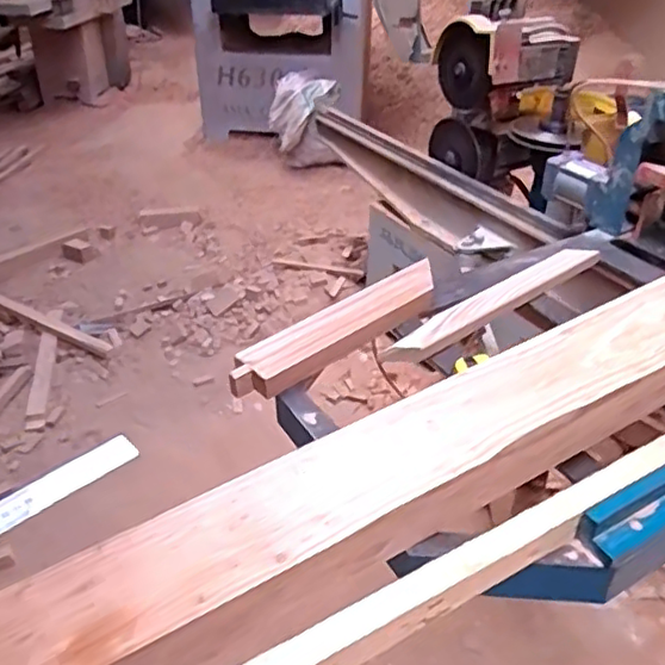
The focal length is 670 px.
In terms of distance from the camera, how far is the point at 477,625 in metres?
1.559

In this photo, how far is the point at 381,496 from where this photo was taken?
73.1 centimetres

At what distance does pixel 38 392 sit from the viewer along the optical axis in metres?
2.399

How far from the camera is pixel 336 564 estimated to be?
713 millimetres

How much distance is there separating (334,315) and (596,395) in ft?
1.445

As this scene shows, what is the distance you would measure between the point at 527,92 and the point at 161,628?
6.038ft

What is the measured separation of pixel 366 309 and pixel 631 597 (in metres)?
1.088

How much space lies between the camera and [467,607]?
5.215 ft

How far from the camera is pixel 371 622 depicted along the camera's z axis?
647 mm

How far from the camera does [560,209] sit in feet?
6.209

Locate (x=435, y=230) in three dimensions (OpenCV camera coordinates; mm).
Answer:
(327, -323, 2138)

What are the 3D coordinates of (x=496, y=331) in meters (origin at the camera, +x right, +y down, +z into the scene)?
(0.354, -0.001, 1.459)

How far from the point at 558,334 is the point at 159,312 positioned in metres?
2.141

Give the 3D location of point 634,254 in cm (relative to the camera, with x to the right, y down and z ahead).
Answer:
(63.8, -16.5, 142.4)

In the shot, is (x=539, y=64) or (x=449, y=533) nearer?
(x=449, y=533)

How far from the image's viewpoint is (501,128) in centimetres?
210.7

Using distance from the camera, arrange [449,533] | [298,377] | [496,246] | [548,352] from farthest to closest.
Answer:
[496,246], [298,377], [548,352], [449,533]

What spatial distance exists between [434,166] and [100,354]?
1.364m

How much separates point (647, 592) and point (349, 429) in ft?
3.957

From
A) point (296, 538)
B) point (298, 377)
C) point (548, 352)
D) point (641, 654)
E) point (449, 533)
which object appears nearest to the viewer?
point (296, 538)

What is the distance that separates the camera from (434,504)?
0.743 meters

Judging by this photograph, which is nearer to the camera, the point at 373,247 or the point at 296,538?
the point at 296,538

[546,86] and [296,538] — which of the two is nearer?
[296,538]
